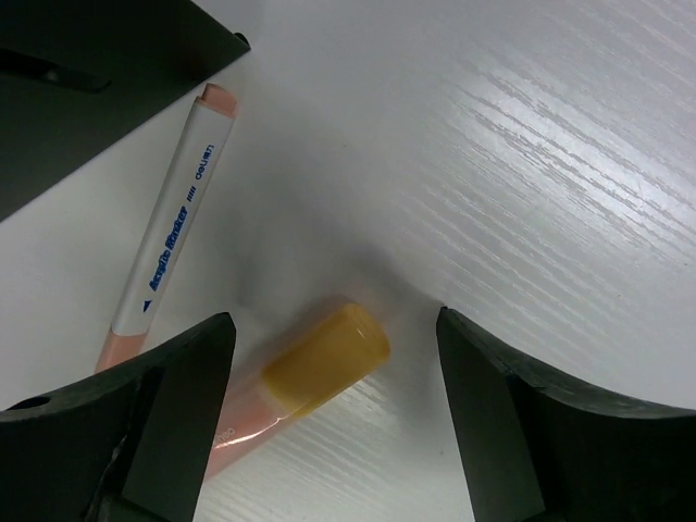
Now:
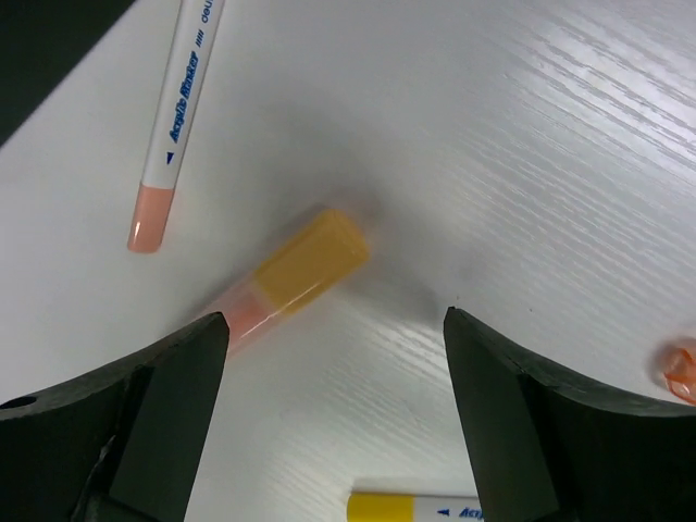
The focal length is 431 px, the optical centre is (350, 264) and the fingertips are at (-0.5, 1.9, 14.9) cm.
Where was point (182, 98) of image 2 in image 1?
[166, 250]
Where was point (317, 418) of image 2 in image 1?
out of view
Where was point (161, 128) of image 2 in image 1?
[139, 281]
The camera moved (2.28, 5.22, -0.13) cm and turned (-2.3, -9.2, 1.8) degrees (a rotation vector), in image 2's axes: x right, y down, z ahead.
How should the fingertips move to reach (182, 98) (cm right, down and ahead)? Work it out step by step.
In image 1: (166, 250)
Lens distortion: small
Without the rotation = (166, 250) rotated by (2.3, 9.2, -1.8) degrees = (242, 238)
Shift in y = 238 - 98 = 140 px
Pixels from centre = 238 - 264 = -26 px
Depth = (focal length × move down - pixels from centre × move ahead) / shift = (431 × 5.22 - (-26) × (-0.13)) / 140 = (2249.82 - 3.38) / 140 = 2246.44 / 140 = 16.0 cm
Right of the camera = (x - centre x) × depth / focal length = (182 - 350) × 16.0 / 431 = -6.2 cm
Down from the camera = (y - centre y) × depth / focal length = (98 - 264) × 16.0 / 431 = -6.2 cm
Offset = (right, down, depth) - fingertips = (-6.2, -6.2, 16.0) - (-0.5, 1.9, 14.9) = (-5.7, -8.1, 1.1) cm
Between the fingers? no
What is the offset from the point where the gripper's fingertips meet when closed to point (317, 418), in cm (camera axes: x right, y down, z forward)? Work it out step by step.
In image 1: out of view, so can't triangulate
Depth ≈ 19.3 cm
Right of the camera = (x - centre x) × depth / focal length = (317 - 350) × 19.3 / 431 = -1.5 cm
Down from the camera = (y - centre y) × depth / focal length = (418 - 264) × 19.3 / 431 = 6.9 cm
Offset = (right, down, depth) - fingertips = (-1.5, 6.9, 19.3) - (-0.5, 1.9, 14.9) = (-1.0, 5.0, 4.4) cm
Between the fingers? no
